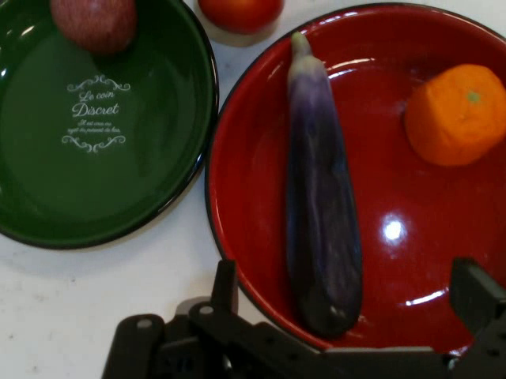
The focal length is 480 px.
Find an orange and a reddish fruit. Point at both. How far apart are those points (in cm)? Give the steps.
Orange: pixel (457, 115), depth ≈ 31.1 cm
Reddish fruit: pixel (93, 23), depth ≈ 35.0 cm
Gap in the image plane ≈ 25.8 cm
Depth gap = 35.0 - 31.1 = 3.9 cm
Distance = √(gap in the image plane² + depth gap²) = √(25.8² + 3.9²) = 26.1 cm
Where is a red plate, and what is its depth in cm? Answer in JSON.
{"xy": [253, 198], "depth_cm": 36.4}
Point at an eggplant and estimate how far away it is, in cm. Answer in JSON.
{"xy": [319, 214], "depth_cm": 30.4}
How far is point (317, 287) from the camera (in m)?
0.300
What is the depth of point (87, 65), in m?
0.407
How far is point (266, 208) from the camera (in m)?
0.362
